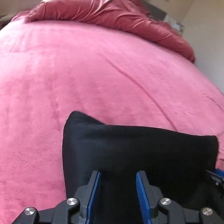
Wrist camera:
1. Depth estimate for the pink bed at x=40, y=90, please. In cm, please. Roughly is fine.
26 cm
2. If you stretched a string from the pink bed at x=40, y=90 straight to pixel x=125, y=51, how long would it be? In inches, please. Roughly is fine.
17 in
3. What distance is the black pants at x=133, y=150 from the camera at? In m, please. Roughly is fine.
0.15 m
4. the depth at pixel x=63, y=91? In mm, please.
278 mm
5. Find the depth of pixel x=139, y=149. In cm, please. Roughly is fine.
15 cm
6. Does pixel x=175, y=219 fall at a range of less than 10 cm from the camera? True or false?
true
